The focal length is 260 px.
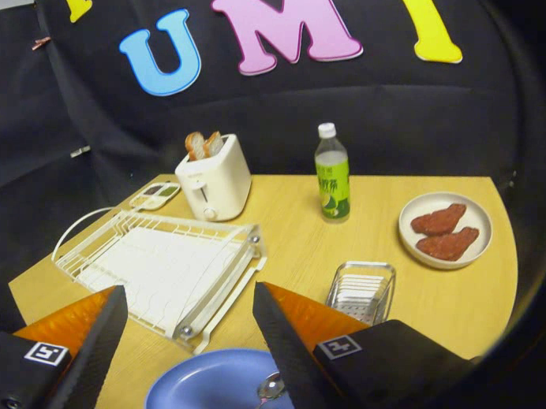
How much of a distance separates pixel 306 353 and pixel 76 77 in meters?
1.27

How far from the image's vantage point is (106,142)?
91.6cm

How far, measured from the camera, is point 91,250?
0.54m

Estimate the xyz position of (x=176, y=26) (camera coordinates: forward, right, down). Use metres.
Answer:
(0.549, -0.234, -0.606)

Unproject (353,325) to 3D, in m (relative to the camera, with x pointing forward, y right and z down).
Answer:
(0.099, 0.040, 0.060)

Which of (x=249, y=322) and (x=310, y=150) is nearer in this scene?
(x=249, y=322)

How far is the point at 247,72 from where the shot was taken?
2.030 ft

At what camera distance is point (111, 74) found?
2.299ft

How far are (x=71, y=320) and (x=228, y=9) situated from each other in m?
0.78

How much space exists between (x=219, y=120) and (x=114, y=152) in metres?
0.56

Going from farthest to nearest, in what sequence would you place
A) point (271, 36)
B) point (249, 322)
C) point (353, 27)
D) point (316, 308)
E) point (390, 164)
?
point (390, 164)
point (271, 36)
point (353, 27)
point (249, 322)
point (316, 308)

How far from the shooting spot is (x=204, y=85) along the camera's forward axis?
0.67 meters

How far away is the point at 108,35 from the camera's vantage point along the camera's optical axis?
587 millimetres

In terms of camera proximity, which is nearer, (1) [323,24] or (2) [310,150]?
(1) [323,24]

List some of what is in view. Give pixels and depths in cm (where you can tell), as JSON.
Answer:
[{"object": "white toaster", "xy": [215, 185], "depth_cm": 50.7}, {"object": "green bottle", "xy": [333, 176], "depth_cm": 43.0}, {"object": "metal spoon", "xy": [258, 400]}, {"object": "white wire dish rack", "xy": [160, 266]}, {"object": "small clear basket", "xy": [362, 291]}, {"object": "wooden table", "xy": [295, 247], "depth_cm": 46.1}]

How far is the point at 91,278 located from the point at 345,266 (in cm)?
50.9

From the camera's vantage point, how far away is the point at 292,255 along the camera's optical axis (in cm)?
44.3

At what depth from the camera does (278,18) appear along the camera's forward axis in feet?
1.63
